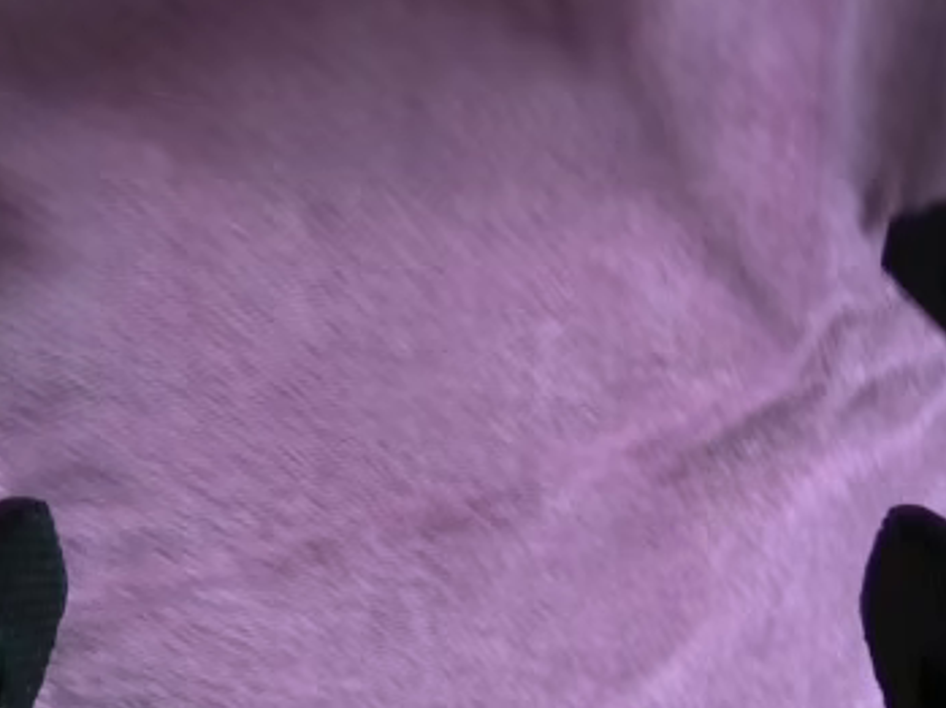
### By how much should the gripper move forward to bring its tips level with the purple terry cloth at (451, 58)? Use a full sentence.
Moving straight along its axis, the tool tip reaches the level of the purple terry cloth at (451, 58) after 3.2in.

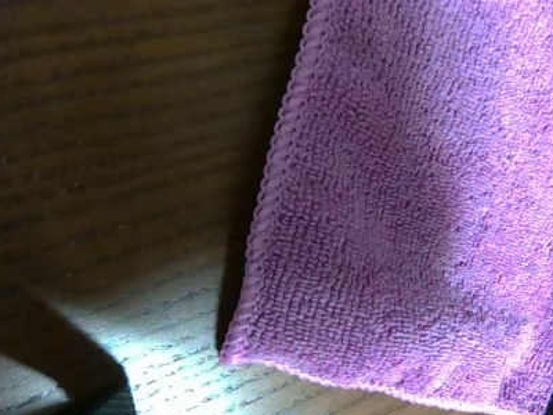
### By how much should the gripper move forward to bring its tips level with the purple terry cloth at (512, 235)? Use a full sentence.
Moving straight along its axis, the tool tip reaches the level of the purple terry cloth at (512, 235) after 2.0in.

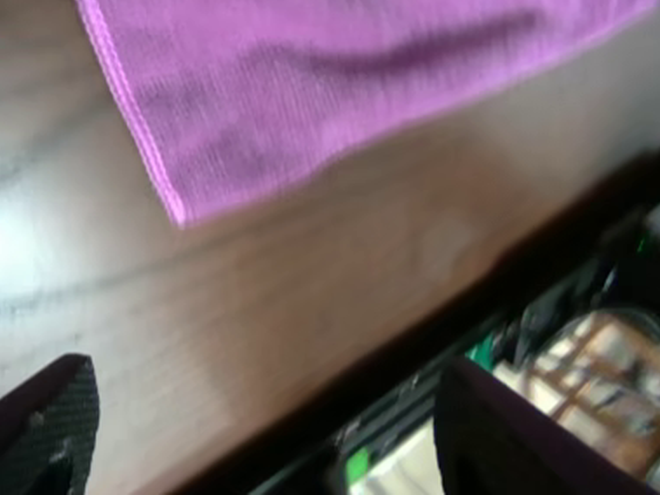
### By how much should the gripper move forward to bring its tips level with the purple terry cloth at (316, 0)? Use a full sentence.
Moving straight along its axis, the tool tip reaches the level of the purple terry cloth at (316, 0) after 4.8in.

